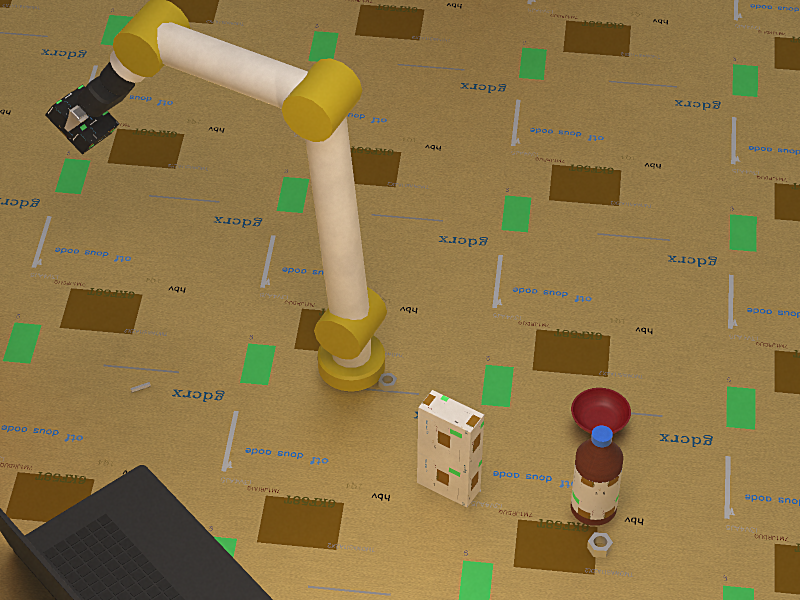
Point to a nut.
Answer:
(600, 550)

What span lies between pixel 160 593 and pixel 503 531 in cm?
51.7

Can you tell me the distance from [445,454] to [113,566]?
0.514 metres

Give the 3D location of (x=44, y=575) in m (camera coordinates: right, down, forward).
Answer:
(-0.496, 0.384, 3.079)

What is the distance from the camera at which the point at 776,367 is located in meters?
3.511

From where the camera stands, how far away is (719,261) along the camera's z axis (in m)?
3.666

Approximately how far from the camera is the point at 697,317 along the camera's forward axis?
3582 millimetres

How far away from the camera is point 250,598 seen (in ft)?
10.484

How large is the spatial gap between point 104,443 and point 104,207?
51.2 cm

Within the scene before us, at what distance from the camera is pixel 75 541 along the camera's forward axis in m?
3.261

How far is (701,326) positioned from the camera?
3.569 metres

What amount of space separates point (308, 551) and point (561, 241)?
754 mm

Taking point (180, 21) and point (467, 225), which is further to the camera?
point (467, 225)

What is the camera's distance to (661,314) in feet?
11.764

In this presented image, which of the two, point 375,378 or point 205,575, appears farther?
point 375,378

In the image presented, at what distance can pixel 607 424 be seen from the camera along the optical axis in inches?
134.88

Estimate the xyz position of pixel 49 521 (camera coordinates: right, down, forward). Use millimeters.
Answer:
(-522, 330, 3286)

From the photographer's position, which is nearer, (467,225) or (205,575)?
(205,575)
